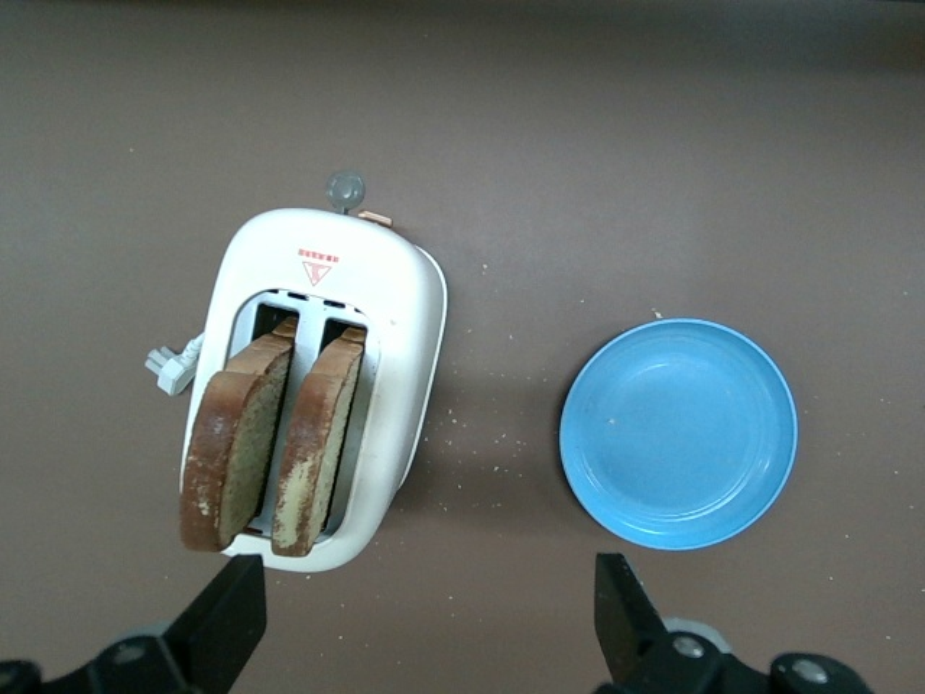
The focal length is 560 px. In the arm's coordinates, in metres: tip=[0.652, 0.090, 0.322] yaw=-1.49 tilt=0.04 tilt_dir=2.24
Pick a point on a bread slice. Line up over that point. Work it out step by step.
Bread slice: at (229, 454)
Going straight down, the gripper lands at: (467, 384)
Gap right in the image ~ -0.104 m
Gap up in the image ~ 0.007 m (as if seen from straight overhead; perspective puts the point's pixel below the landing spot)
Image right, in the arm's axes = (cos(yaw), sin(yaw)) = (cos(-1.49), sin(-1.49)) = (0.081, -0.997)
Image up, in the arm's axes = (-sin(yaw), cos(yaw)) = (0.997, 0.081)
Move = gap right * image right + gap up * image up = -0.104 * (0.081, -0.997) + 0.007 * (0.997, 0.081) = (-0.001, 0.104) m
Target = tip + move = (0.652, 0.090) + (-0.001, 0.104) = (0.651, 0.194) m
Distance to move = sqrt((-0.001)**2 + 0.104**2) = 0.104 m
Lined up already (within 0.02 m)? 0.104 >= 0.02, so no
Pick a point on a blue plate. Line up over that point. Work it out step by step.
Blue plate: at (680, 430)
Going straight down, the gripper lands at: (467, 384)
Gap right in the image ~ 0.183 m
Gap up in the image ~ -0.042 m
Image right, in the arm's axes = (cos(yaw), sin(yaw)) = (cos(-1.49), sin(-1.49)) = (0.081, -0.997)
Image up, in the arm's axes = (-sin(yaw), cos(yaw)) = (0.997, 0.081)
Move = gap right * image right + gap up * image up = 0.183 * (0.081, -0.997) + (-0.042) * (0.997, 0.081) = (-0.027, -0.186) m
Target = tip + move = (0.652, 0.090) + (-0.027, -0.186) = (0.625, -0.096) m
Distance to move = sqrt((-0.027)**2 + (-0.186)**2) = 0.188 m
Lined up already (within 0.02 m)? 0.188 >= 0.02, so no
